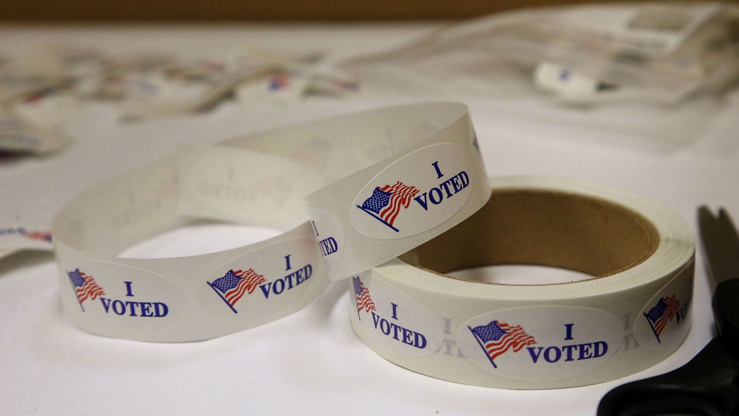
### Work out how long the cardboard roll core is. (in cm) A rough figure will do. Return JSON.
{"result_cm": 8}

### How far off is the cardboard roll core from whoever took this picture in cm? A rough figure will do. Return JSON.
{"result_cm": 34}

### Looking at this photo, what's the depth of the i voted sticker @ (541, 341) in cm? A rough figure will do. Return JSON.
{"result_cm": 26}

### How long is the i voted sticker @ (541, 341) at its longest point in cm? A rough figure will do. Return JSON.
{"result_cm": 4}

